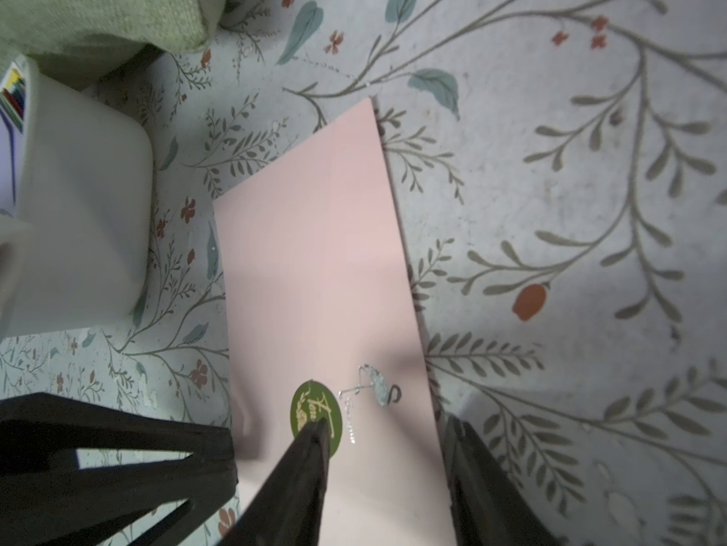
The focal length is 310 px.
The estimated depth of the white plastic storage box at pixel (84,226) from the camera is 18.8cm.
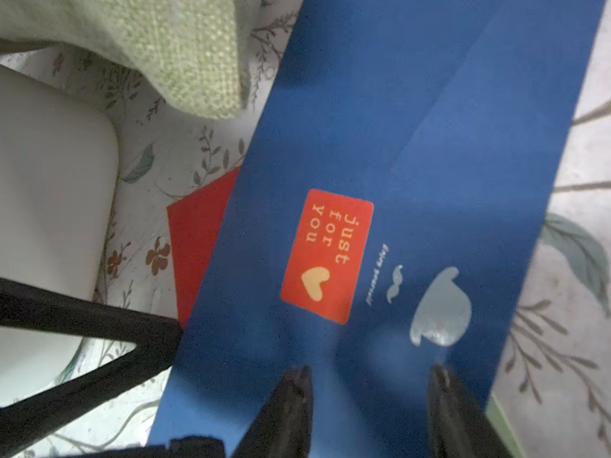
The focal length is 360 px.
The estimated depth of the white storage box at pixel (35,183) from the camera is 17.6cm.
